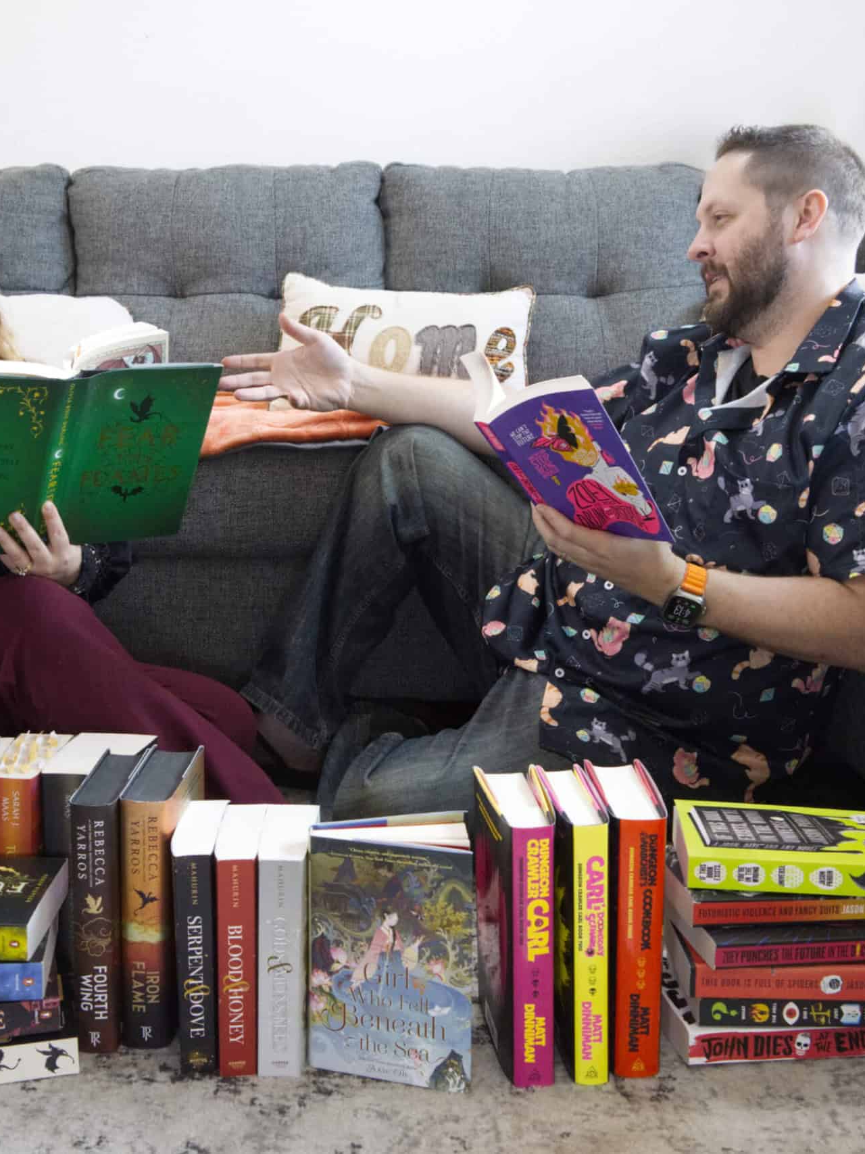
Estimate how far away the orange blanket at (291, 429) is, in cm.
178.0
